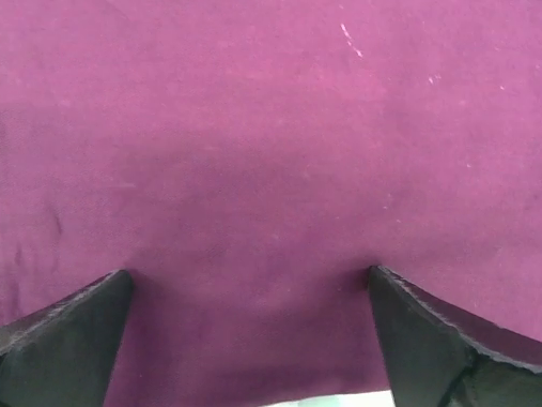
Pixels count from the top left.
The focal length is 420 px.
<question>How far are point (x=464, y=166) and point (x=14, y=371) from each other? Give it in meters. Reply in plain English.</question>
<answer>That's roughly 0.148 metres.</answer>
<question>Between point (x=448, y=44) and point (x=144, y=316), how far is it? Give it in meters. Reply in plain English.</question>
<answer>0.147 metres or so.</answer>
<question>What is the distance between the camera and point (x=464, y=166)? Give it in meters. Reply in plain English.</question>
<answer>Approximately 0.152 metres.</answer>
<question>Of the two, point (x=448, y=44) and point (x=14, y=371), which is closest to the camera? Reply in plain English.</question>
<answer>Point (x=14, y=371) is closer.</answer>
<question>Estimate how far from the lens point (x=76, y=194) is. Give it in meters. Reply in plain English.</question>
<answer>The camera is 0.143 metres from point (x=76, y=194).</answer>
